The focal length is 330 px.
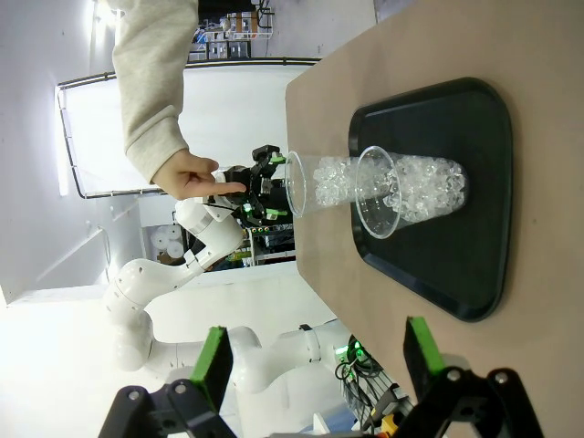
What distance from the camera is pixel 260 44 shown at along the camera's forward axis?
496.5 centimetres

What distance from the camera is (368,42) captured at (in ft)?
1.52

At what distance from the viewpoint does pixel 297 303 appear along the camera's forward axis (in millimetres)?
2021

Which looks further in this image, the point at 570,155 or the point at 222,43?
the point at 222,43

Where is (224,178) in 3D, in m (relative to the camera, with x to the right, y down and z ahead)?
(-0.127, -0.095, 0.610)

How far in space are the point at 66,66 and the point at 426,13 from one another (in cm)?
384.7

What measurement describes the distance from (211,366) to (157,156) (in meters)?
0.40

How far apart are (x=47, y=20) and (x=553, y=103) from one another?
3.79m

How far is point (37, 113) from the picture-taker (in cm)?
222.8

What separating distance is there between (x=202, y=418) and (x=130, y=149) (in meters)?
0.45

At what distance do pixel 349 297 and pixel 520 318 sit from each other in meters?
0.43

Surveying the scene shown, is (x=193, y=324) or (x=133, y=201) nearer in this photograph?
(x=193, y=324)

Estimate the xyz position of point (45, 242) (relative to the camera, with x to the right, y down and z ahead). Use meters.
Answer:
(-2.244, 0.126, 2.390)

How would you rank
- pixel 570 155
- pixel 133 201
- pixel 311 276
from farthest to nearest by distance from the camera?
1. pixel 133 201
2. pixel 311 276
3. pixel 570 155

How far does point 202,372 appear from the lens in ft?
0.35

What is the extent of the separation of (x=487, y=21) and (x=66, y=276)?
3.56 metres

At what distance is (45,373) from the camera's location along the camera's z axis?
65.00 inches

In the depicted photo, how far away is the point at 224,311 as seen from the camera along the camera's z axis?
6.219 feet

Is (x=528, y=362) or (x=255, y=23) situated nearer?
(x=528, y=362)

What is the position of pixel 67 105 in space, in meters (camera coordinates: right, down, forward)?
(-1.805, -0.992, 2.079)

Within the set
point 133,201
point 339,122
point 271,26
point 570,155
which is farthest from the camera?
point 133,201

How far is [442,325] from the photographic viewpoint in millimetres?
392

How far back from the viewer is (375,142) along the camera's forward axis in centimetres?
50.0
